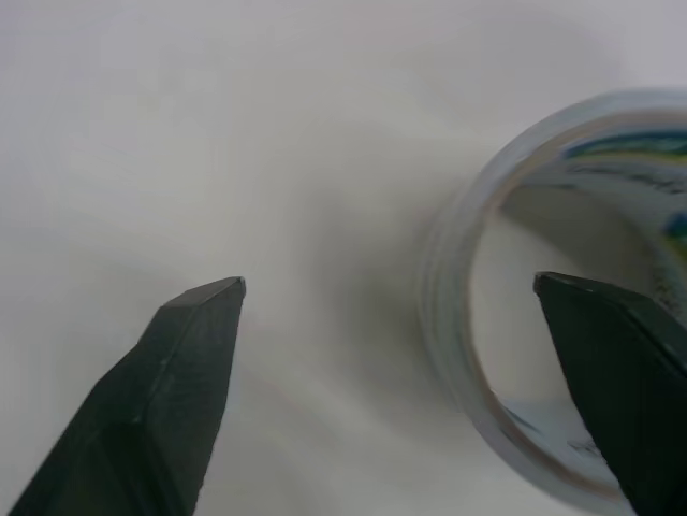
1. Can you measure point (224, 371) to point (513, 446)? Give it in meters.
About 0.065 meters.
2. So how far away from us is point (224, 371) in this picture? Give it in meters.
Roughly 0.085 meters from the viewpoint.
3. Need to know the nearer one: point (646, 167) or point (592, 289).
I'd say point (592, 289).
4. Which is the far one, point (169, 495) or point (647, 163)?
It's point (647, 163).
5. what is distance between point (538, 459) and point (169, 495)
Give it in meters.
About 0.074 meters.
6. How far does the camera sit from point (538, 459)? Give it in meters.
Roughly 0.091 meters.
